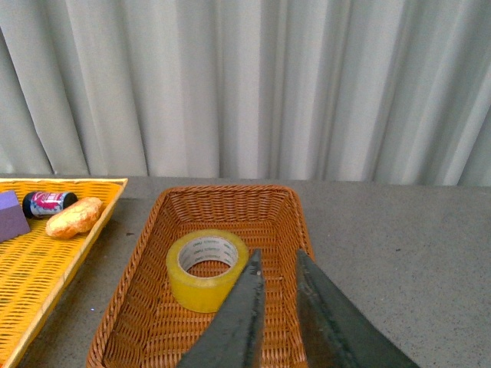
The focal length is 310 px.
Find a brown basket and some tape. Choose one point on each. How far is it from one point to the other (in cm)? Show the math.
Brown basket: at (146, 330), depth ≈ 36.0 cm
Tape: at (200, 294), depth ≈ 36.5 cm
Gap in the image plane ≈ 7.6 cm
Depth gap = 36.5 - 36.0 = 0.5 cm
Distance = √(gap in the image plane² + depth gap²) = √(7.6² + 0.5²) = 7.6 cm
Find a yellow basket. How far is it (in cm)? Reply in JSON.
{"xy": [40, 264], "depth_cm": 46.3}
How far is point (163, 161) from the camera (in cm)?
71.5
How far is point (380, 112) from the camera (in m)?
0.636
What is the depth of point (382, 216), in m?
0.595
